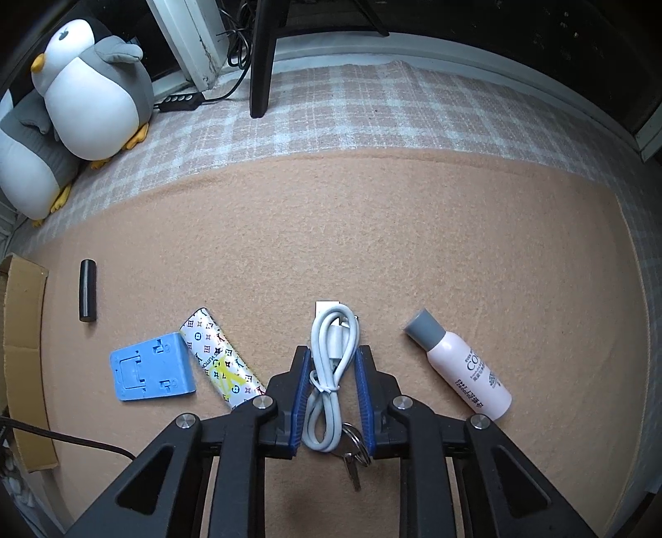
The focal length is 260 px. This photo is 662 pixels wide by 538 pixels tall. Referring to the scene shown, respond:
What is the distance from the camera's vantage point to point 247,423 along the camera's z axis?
66 millimetres

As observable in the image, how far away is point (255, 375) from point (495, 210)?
7.19 inches

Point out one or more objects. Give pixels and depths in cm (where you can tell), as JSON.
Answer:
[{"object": "key ring", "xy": [352, 455]}, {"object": "patterned case", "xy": [219, 360], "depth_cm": 12.0}, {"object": "black cylinder", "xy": [88, 290]}, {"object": "blue plastic stand", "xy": [151, 373], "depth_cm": 12.4}, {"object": "coiled white cable", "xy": [331, 373]}, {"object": "grey cap", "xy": [425, 330], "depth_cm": 11.4}]

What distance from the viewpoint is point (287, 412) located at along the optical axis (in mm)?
75

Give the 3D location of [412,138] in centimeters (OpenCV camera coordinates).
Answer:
(6.1, -11.3, 16.3)

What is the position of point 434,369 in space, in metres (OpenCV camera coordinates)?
(0.054, 0.044, 0.123)

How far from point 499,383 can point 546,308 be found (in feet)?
0.233

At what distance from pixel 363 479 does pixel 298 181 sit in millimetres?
184

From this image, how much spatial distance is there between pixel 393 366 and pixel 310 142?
6.29 inches

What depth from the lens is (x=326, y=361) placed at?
11.2 cm

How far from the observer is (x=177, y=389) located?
0.120 meters

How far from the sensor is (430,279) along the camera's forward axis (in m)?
0.134

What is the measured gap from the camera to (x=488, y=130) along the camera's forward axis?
16.5 cm

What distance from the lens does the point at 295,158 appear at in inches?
6.24

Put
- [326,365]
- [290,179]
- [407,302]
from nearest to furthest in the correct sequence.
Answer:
[326,365]
[407,302]
[290,179]

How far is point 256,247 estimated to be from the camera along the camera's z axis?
0.476ft

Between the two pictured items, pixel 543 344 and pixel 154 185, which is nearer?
pixel 543 344

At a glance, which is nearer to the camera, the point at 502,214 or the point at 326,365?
the point at 326,365
